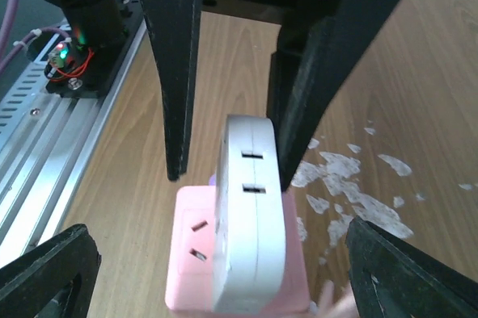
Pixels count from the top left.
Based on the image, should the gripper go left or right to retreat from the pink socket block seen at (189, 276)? Right
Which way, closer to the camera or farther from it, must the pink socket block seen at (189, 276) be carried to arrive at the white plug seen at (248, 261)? Closer
